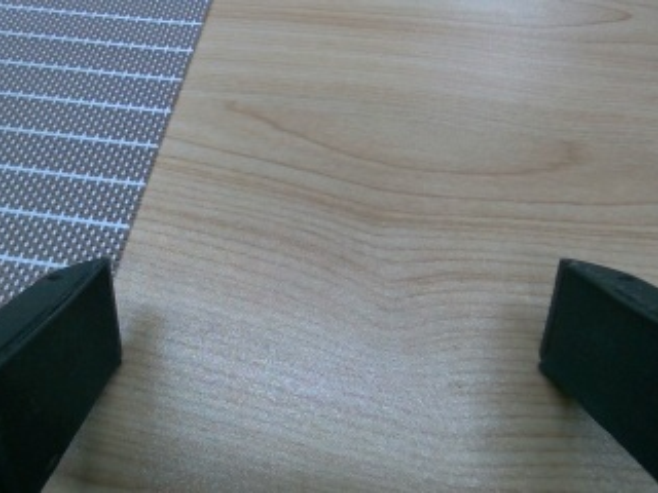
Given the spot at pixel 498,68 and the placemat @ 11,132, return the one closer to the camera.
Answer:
Pretty sure it's the placemat @ 11,132.
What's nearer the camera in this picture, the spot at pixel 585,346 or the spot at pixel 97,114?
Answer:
The spot at pixel 585,346, I think.
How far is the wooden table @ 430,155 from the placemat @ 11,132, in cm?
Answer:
11.8 centimeters
